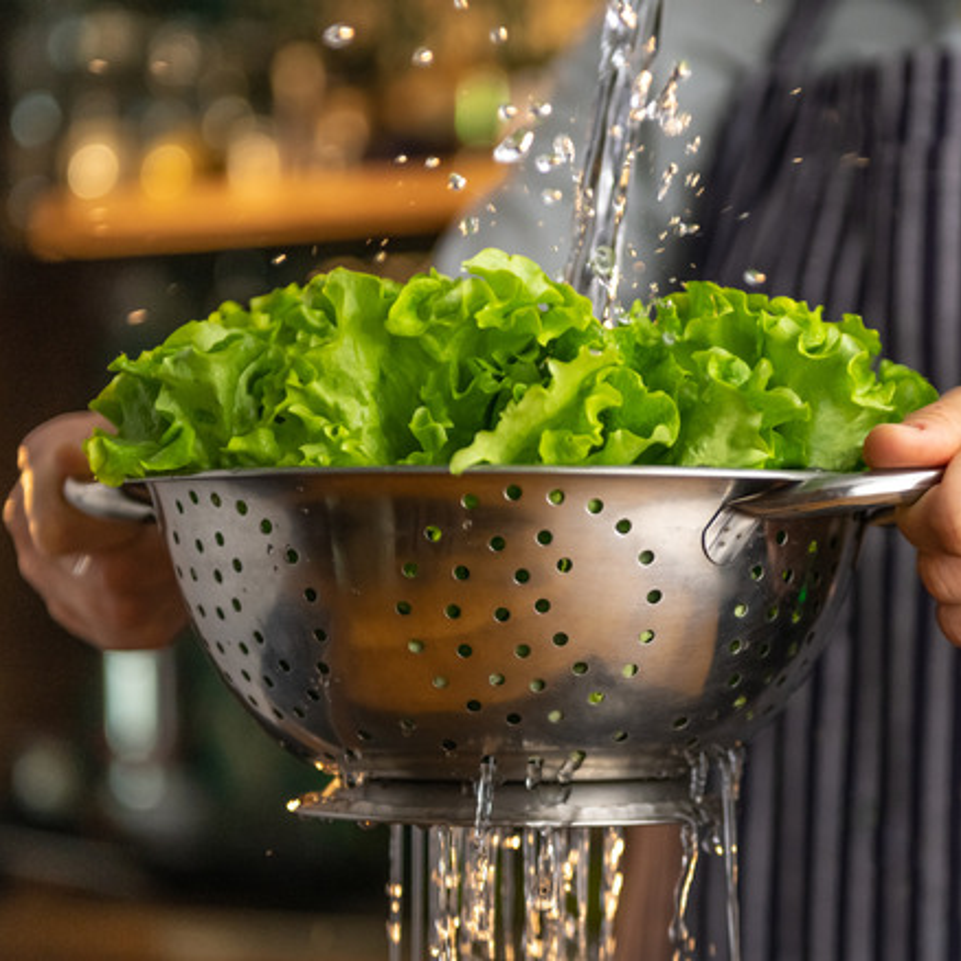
the spot at pixel 799,84 camera distance (m) ... 1.31
the spot at pixel 233,567 observed depth (m) ... 0.80
camera-to-perforated metal bowl distance (m) ... 0.78
